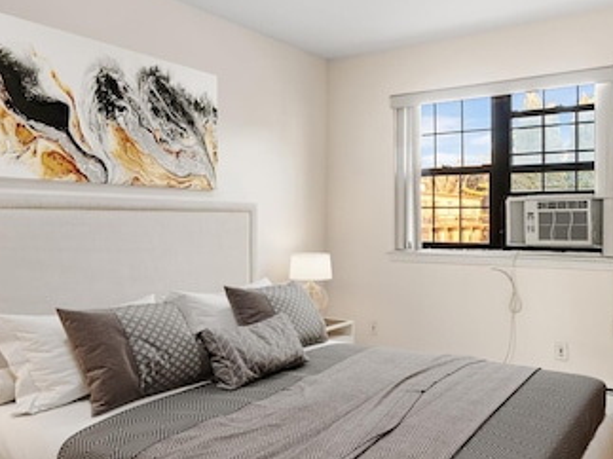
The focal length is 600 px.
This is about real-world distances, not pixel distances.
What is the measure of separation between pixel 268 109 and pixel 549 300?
2.38 metres

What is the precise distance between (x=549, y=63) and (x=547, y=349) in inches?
74.8

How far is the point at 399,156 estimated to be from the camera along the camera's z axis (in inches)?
182

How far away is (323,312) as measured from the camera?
4.59 metres

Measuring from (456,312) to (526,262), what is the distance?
2.06 ft

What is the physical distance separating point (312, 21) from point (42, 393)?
112 inches

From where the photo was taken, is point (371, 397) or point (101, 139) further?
point (101, 139)

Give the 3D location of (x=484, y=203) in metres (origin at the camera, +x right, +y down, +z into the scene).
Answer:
(1.33, -0.19, 4.38)

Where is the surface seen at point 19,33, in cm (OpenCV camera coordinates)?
(-134, -92, 292)

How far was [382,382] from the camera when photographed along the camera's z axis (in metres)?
2.59

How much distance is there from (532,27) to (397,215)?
5.29 feet

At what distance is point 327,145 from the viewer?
5004 millimetres

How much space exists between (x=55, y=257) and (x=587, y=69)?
331 cm

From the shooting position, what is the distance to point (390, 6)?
375cm

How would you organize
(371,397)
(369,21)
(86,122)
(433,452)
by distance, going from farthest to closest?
1. (369,21)
2. (86,122)
3. (371,397)
4. (433,452)

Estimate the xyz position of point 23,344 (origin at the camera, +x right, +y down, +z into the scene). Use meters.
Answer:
(-1.17, 0.48, 2.53)

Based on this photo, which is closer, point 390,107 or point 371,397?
point 371,397

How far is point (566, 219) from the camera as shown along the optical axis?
3.86 meters

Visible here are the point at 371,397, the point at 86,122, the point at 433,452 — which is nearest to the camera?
the point at 433,452

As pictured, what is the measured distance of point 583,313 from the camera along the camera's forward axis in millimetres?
3791

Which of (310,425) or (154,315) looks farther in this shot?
(154,315)

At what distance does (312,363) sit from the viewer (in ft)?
9.86

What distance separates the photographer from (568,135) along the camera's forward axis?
401 centimetres
